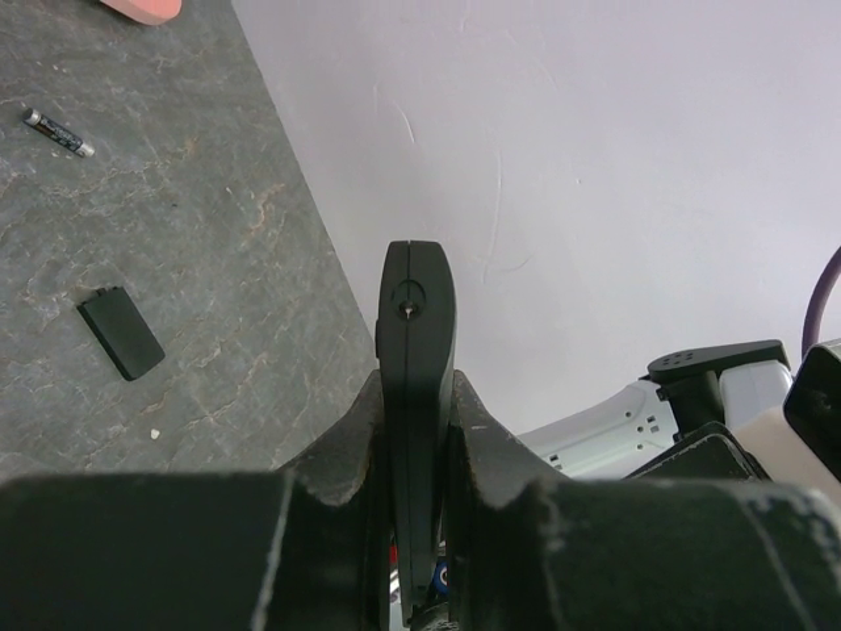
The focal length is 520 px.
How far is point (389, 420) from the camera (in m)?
0.089
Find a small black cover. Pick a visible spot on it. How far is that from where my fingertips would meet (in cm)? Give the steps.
Where the fingertips would meet: pixel (420, 384), depth ~ 14.9 cm
Small black cover: pixel (112, 316), depth ~ 32.7 cm
Ahead = object depth - fingertip depth = 32.7 - 14.9 = 17.8 cm
Right of the fingertips ~ -20.0 cm
Down from the fingertips ~ -2.0 cm
Distance = sqrt(ahead**2 + right**2 + down**2) = sqrt(17.8**2 + (-20.0)**2 + (-2.0)**2) = 26.8 cm
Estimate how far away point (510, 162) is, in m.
0.753
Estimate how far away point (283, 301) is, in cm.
56.1
